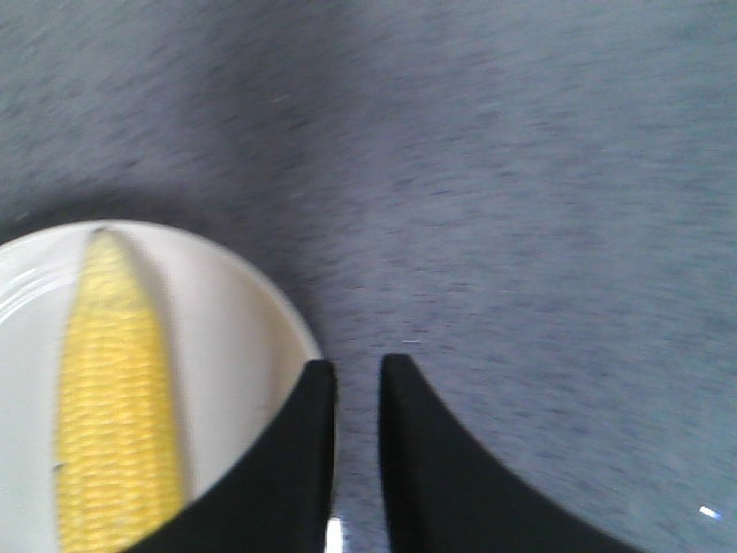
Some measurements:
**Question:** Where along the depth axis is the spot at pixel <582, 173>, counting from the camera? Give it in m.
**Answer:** ~0.28 m.

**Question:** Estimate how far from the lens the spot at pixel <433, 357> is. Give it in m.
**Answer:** ~0.27 m.

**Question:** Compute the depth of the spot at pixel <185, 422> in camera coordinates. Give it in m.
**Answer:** ~0.26 m.

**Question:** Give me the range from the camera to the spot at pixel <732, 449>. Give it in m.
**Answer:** ~0.28 m.

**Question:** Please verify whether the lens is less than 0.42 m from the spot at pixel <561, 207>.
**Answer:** Yes.

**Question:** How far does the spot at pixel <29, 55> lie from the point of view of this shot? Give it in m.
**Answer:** ~0.26 m.

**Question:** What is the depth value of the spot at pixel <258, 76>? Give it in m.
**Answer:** ~0.27 m.

